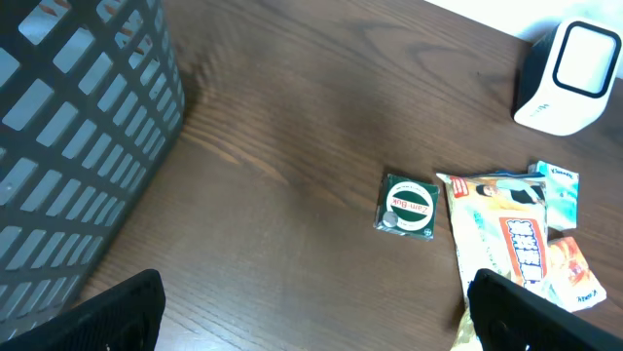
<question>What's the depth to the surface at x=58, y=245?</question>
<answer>22 cm</answer>
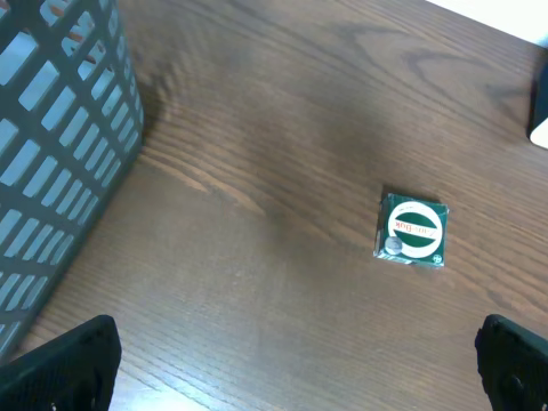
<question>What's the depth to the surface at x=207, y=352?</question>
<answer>34 cm</answer>
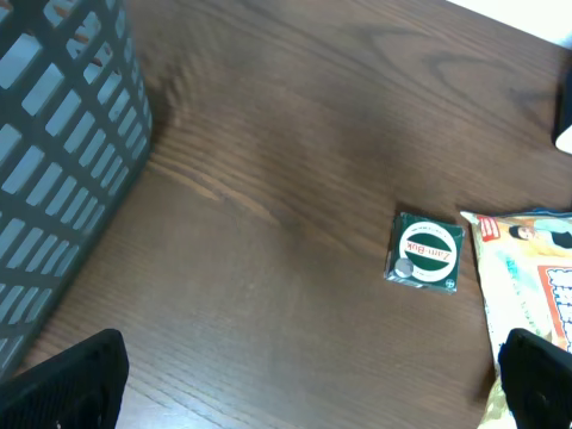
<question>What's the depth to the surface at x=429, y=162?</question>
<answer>41 cm</answer>
